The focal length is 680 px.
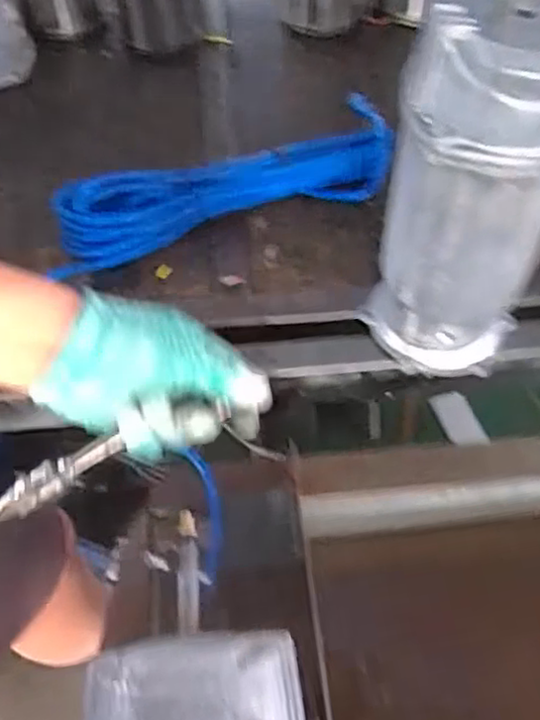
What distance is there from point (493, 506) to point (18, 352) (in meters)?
0.420

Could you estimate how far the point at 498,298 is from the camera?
1.766 ft

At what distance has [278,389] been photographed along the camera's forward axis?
62.7 centimetres

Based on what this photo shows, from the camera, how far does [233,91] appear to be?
3.006 feet

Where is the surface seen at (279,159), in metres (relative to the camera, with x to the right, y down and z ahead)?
(0.011, -0.212, 0.729)

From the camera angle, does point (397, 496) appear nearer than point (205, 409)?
No

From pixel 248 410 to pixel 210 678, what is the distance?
164mm

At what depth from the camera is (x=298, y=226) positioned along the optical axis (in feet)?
2.403

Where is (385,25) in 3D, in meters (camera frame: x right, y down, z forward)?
(0.171, -0.492, 1.008)

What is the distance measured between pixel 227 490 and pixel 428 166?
0.948 feet

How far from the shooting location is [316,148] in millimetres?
755

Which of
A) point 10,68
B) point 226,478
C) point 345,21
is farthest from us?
point 345,21

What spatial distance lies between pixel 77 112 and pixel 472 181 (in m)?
0.595

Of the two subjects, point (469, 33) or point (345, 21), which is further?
point (345, 21)

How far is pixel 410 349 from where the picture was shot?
2.061 ft

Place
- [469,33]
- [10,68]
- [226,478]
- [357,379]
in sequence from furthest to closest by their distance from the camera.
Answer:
[10,68] > [357,379] > [226,478] > [469,33]

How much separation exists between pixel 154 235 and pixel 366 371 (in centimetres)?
26.0

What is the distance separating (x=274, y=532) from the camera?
20.50 inches

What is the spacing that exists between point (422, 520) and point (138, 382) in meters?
0.315

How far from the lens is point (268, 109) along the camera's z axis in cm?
91.1

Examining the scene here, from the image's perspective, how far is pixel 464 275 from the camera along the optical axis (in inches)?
20.39

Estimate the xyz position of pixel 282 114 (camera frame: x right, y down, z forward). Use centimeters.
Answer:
(1.8, -32.6, 91.2)

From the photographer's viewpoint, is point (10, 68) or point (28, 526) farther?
point (10, 68)
